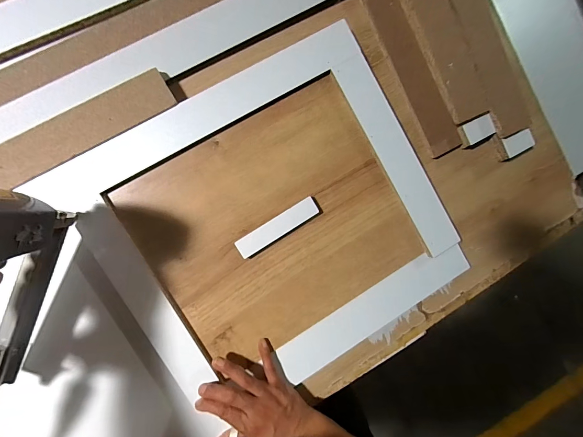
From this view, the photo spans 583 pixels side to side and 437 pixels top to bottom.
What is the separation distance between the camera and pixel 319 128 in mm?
414

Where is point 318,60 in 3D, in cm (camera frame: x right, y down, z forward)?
(3.6, -21.4, 40.5)

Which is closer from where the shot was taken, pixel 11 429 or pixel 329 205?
pixel 329 205

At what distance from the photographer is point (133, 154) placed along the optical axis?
372 mm

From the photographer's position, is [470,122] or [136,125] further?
[470,122]

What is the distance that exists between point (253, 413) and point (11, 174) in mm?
403

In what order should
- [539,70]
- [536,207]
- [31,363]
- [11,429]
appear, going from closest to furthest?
[31,363] → [536,207] → [11,429] → [539,70]

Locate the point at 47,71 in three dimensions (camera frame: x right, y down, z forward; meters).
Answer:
(-0.290, -0.175, 0.358)

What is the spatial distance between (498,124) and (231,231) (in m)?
0.417

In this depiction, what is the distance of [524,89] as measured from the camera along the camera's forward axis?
1.532 feet

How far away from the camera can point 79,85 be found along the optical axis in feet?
1.179

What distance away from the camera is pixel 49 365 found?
0.370 m

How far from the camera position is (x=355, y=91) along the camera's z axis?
416 mm

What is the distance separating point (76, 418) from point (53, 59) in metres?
0.443

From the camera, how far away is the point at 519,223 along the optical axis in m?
0.481

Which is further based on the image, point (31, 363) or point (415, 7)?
point (415, 7)

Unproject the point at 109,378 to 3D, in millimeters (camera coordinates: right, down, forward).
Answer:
(-233, 205, 384)

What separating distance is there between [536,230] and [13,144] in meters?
0.739

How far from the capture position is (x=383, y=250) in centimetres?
43.2

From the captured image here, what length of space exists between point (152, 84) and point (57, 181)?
0.162 metres

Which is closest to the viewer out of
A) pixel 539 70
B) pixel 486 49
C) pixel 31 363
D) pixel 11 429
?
pixel 31 363

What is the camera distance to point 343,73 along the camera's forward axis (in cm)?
41.0

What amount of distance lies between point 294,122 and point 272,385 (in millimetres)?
350
